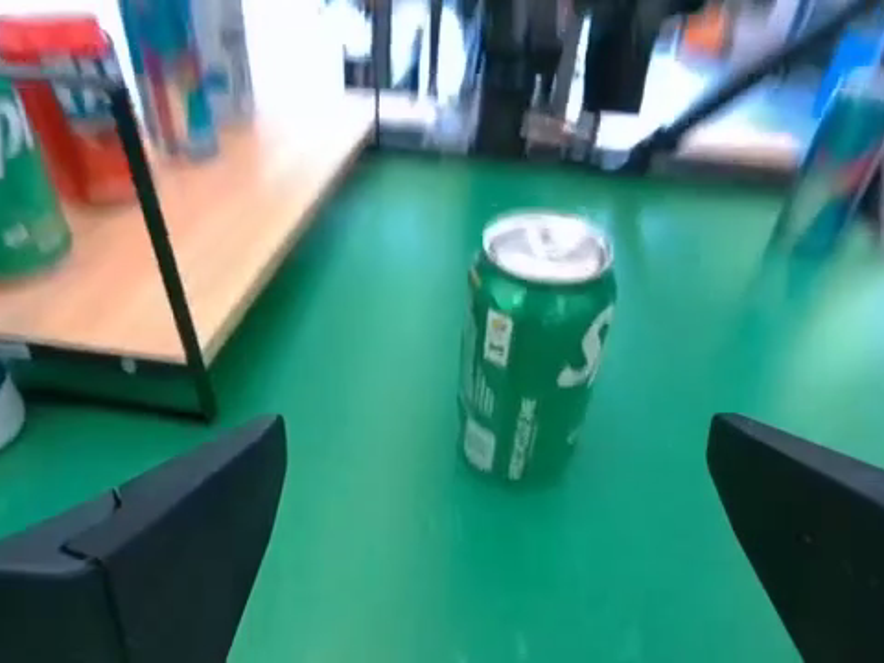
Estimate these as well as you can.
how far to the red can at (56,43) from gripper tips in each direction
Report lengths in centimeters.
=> left 24.0 cm, up 9.9 cm and forward 28.8 cm
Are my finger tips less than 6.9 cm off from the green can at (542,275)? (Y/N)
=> N
